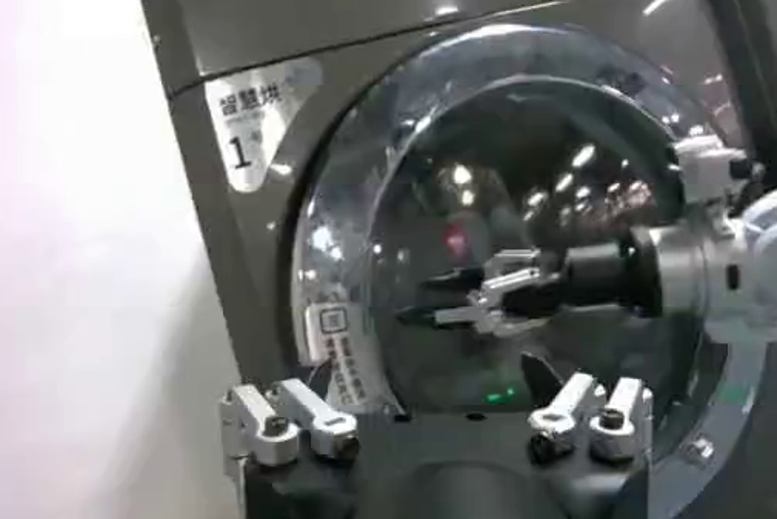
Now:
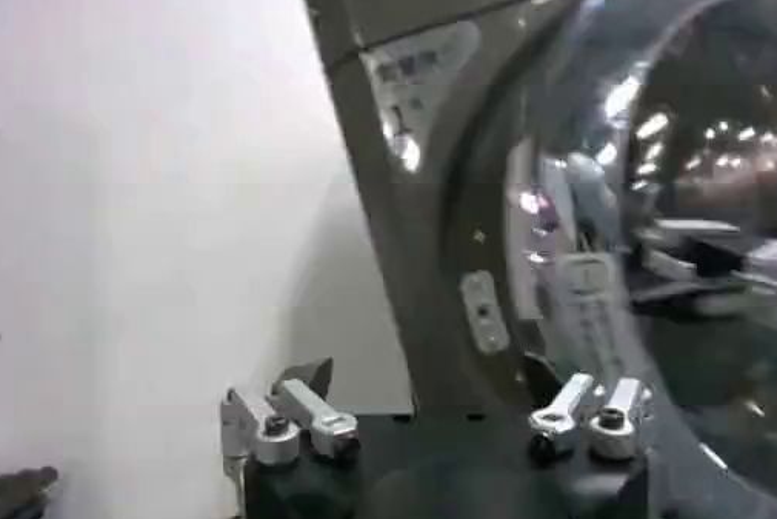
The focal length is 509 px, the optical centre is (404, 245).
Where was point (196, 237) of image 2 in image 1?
[64, 265]
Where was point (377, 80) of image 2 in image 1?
[218, 112]
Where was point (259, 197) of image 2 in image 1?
[138, 223]
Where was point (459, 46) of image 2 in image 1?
[301, 83]
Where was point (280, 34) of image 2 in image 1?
hidden
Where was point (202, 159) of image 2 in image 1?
[74, 181]
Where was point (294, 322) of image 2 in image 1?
[174, 355]
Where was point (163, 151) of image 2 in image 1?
[30, 171]
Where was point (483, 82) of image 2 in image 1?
[326, 117]
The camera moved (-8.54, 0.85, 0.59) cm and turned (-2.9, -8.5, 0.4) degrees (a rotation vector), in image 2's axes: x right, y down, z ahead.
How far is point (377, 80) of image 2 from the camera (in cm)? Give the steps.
Same point in image 1: (218, 112)
Lens distortion: small
With the camera's turn undone = (218, 112) rotated by (2.9, 8.5, -0.4) degrees = (297, 91)
Shift in x = 297 - 377 = -80 px
Pixels from centre = 297 - 404 = -107 px
Depth = (focal length * move right - pixels from centre * move ahead) / shift = (509 * (-8.54) - (-107) * 0.59) / (-80) = (-4346.86 - (-63.13)) / (-80) = -4283.73 / (-80) = 53.5 cm
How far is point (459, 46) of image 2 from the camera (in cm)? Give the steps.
Same point in image 1: (301, 83)
Lens distortion: small
With the camera's turn undone = (301, 83) rotated by (2.9, 8.5, -0.4) degrees = (376, 58)
Shift in x = 376 - 459 = -83 px
Pixels from centre = 376 - 404 = -28 px
Depth = (focal length * move right - pixels from centre * move ahead) / shift = (509 * (-8.54) - (-28) * 0.59) / (-83) = (-4346.86 - (-16.52)) / (-83) = -4330.34 / (-83) = 52.2 cm
